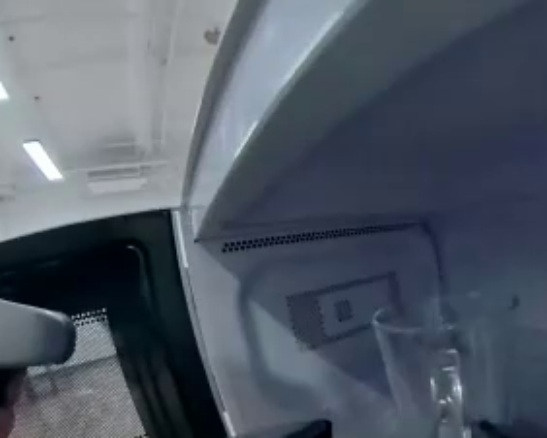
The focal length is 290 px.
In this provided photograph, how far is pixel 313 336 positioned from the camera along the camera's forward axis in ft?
0.82

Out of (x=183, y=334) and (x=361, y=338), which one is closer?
(x=183, y=334)

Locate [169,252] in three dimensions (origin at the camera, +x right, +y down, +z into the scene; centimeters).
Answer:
(-7.7, 2.3, 22.9)

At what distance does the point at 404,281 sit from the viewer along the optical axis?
0.30m

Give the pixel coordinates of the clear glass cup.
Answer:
(429, 392)

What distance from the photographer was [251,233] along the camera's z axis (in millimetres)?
237

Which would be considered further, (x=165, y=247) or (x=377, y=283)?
(x=377, y=283)

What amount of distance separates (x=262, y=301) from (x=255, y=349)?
39mm

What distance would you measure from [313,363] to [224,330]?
0.09 m

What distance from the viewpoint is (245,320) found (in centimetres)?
22.7

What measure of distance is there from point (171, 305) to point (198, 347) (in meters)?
0.04

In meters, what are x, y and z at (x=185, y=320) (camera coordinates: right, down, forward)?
(-0.069, 0.073, 0.223)

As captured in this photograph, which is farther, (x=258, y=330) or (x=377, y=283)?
(x=377, y=283)

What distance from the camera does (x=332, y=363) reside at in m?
0.25

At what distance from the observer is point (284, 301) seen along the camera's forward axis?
0.803 feet

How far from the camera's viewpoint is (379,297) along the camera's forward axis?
285 millimetres

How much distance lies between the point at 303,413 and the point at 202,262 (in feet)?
0.50

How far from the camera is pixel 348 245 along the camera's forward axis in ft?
0.90
